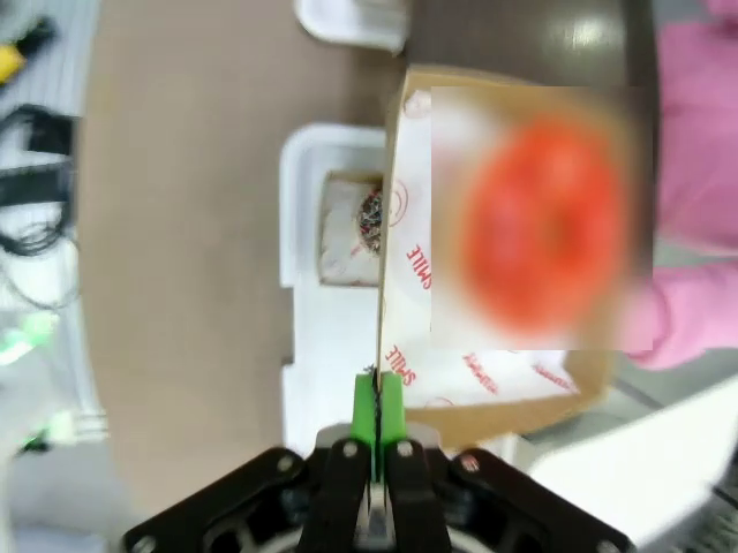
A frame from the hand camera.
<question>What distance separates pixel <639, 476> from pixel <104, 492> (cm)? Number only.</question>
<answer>188.9</answer>
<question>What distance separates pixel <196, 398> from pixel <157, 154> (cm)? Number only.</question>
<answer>30.4</answer>
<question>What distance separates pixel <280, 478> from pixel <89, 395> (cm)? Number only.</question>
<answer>68.1</answer>
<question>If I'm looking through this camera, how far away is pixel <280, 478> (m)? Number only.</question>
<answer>0.106</answer>
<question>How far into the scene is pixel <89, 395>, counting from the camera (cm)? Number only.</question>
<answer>58.9</answer>
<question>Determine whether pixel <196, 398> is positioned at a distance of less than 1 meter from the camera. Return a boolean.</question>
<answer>True</answer>
